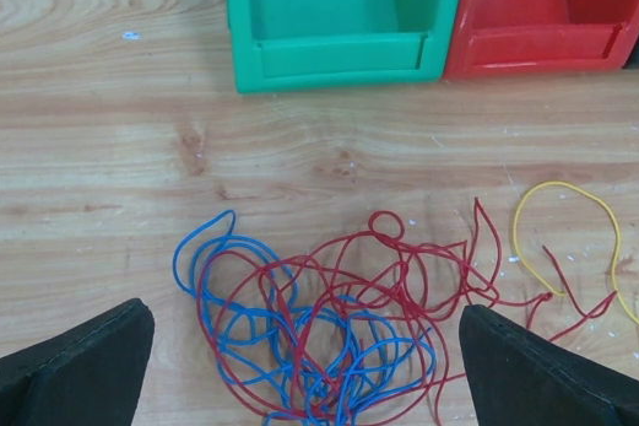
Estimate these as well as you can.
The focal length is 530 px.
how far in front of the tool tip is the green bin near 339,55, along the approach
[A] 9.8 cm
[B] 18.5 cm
[B]
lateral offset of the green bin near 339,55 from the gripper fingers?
right 1.3 cm
